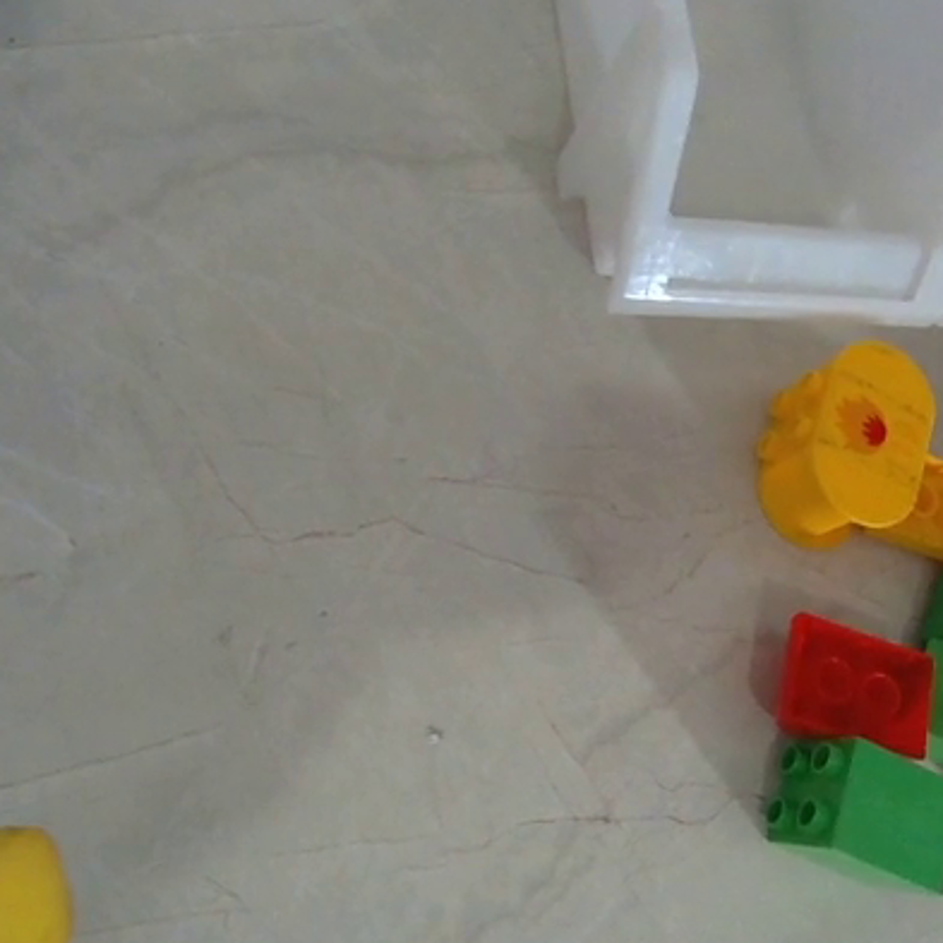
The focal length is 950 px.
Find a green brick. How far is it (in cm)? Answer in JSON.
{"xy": [867, 809], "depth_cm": 25.4}
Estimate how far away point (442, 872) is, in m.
0.24
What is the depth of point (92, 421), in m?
0.25
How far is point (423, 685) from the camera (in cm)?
25.6
